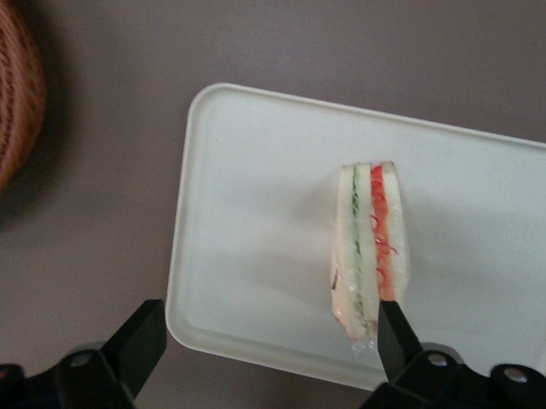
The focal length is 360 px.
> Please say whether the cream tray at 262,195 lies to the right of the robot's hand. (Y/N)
N
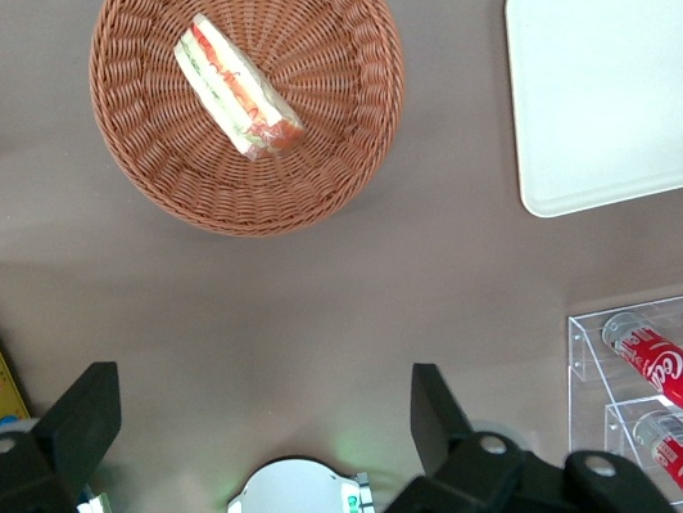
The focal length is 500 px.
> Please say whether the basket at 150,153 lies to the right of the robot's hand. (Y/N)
N
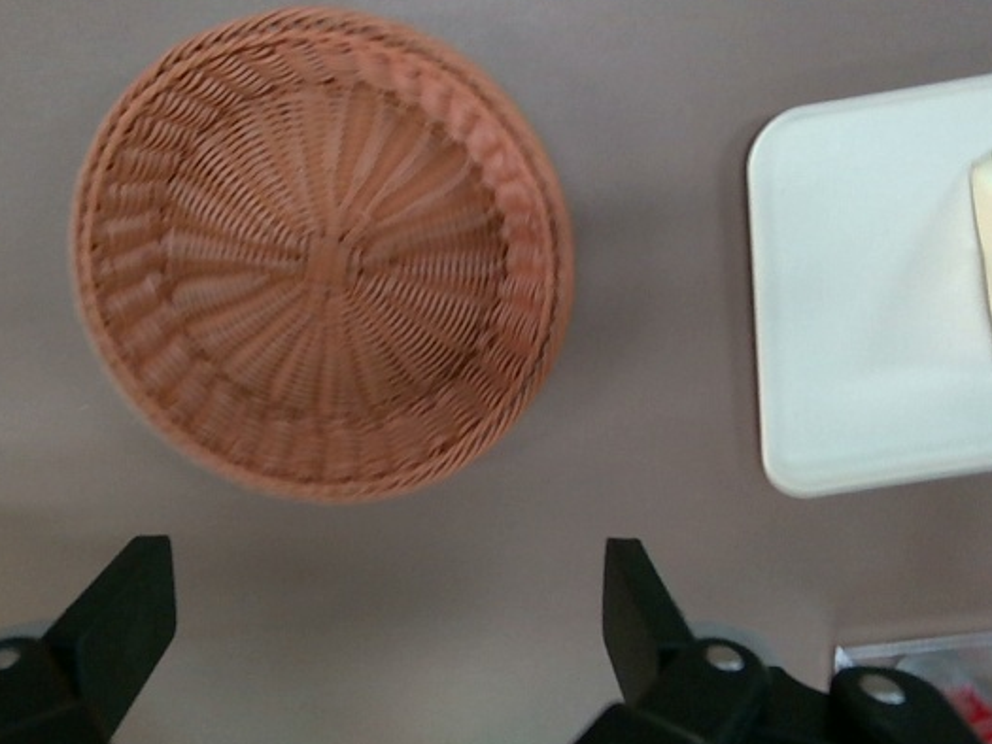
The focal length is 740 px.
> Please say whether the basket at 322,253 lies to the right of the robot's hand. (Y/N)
N
